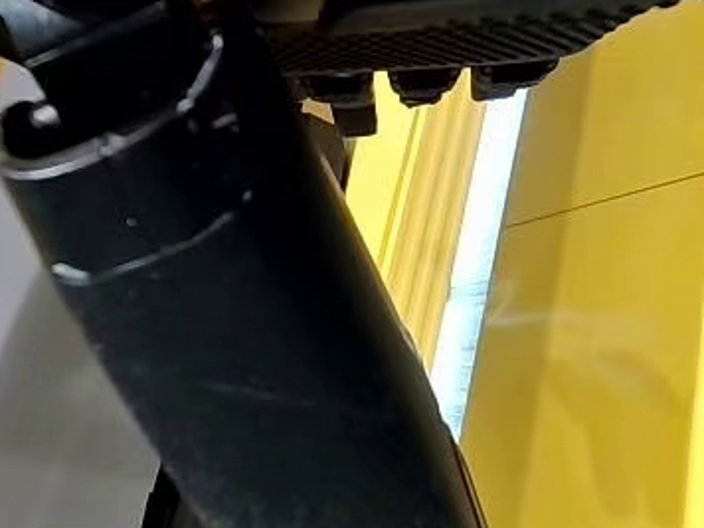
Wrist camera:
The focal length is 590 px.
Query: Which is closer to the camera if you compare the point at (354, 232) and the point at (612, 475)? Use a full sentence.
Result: Of the point at (354, 232) and the point at (612, 475), the one in front from the camera's view is the point at (354, 232).
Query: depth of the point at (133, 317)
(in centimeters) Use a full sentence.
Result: Seen from the camera, the point at (133, 317) lies at a depth of 6.3 cm.
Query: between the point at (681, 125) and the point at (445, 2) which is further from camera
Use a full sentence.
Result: Comparing how far the point at (681, 125) and the point at (445, 2) are from the camera, the farther is the point at (681, 125).
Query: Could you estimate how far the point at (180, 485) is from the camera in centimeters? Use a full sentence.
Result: From the lens, the point at (180, 485) is about 7.3 cm away.
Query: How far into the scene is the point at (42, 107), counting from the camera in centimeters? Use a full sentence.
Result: The point at (42, 107) has a depth from the camera of 6.0 cm.
